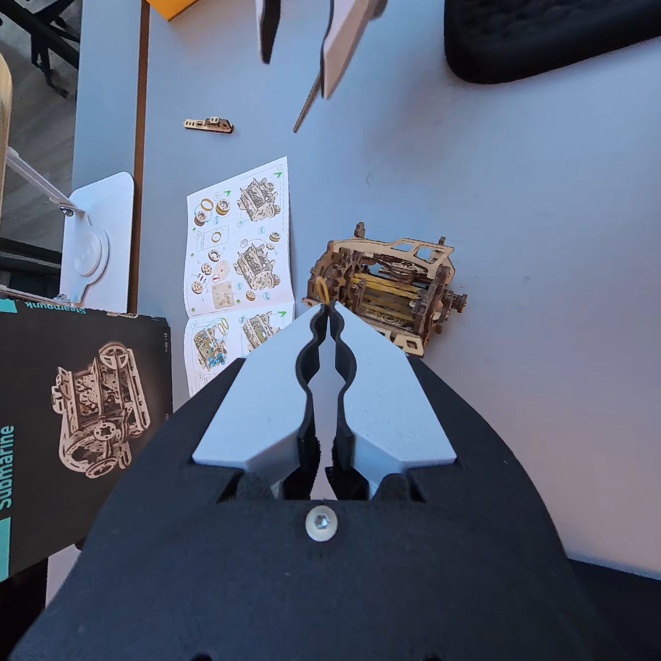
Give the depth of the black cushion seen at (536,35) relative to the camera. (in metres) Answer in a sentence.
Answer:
The estimated depth of the black cushion seen at (536,35) from the camera is 0.186 metres.
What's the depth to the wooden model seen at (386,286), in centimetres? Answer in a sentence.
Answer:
Looking through the camera, the wooden model seen at (386,286) is about 17.3 centimetres away.
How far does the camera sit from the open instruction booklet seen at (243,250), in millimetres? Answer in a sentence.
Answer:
The distance from the camera to the open instruction booklet seen at (243,250) is 291 millimetres.
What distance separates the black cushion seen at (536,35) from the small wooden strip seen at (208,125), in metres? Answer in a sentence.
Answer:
The straight-line distance between the black cushion seen at (536,35) and the small wooden strip seen at (208,125) is 0.315 metres.
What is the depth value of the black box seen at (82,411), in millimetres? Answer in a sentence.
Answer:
Relative to the camera, the black box seen at (82,411) sits at a depth of 243 millimetres.
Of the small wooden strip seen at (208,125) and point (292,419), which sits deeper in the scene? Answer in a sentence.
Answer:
In this photo, of the small wooden strip seen at (208,125) and point (292,419), the more distant one is the small wooden strip seen at (208,125).
